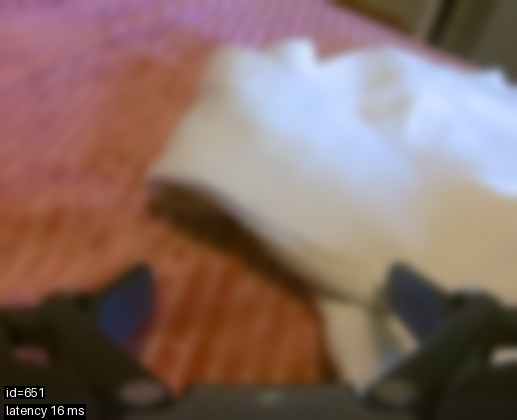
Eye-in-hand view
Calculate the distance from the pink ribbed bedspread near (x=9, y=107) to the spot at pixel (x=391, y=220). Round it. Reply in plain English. The actual distance between the pink ribbed bedspread near (x=9, y=107) and the spot at pixel (x=391, y=220) is close to 8 in.
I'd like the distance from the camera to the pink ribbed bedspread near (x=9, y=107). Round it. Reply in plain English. The pink ribbed bedspread near (x=9, y=107) has a depth from the camera of 8 in.
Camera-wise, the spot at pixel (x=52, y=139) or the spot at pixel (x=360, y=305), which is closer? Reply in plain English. Of the spot at pixel (x=360, y=305) and the spot at pixel (x=52, y=139), the one nearer the lens is the spot at pixel (x=360, y=305).
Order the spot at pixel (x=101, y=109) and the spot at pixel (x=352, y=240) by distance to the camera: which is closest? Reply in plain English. Comparing the spot at pixel (x=101, y=109) and the spot at pixel (x=352, y=240), the smaller distance from the camera belongs to the spot at pixel (x=352, y=240).
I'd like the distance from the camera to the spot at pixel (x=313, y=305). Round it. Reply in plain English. Relative to the camera, the spot at pixel (x=313, y=305) sits at a depth of 7 in.
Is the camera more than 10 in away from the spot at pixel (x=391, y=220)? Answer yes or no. No
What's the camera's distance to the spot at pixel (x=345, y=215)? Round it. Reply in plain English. The camera sees the spot at pixel (x=345, y=215) at a depth of 6 in.
